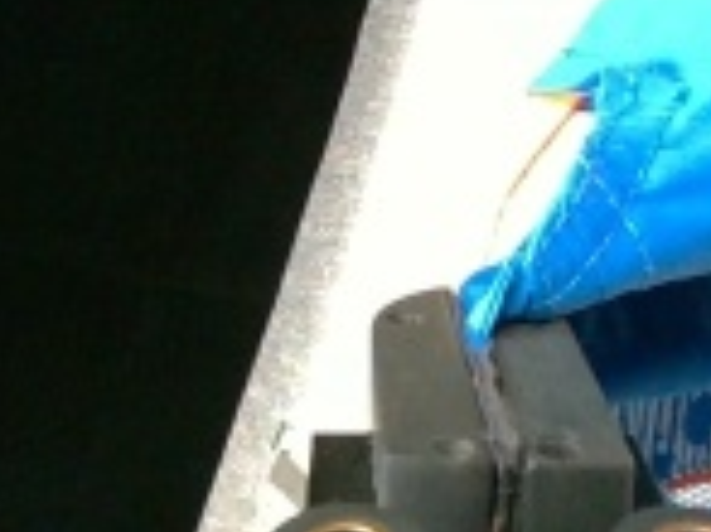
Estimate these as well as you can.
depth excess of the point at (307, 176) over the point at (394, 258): 0.79 m
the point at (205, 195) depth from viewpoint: 1.29 m
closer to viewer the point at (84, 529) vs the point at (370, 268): The point at (370, 268)
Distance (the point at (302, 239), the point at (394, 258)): 0.81 m
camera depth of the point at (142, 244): 1.26 m
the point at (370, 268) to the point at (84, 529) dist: 0.88 m
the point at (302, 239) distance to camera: 1.39 m
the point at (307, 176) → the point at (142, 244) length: 0.24 m
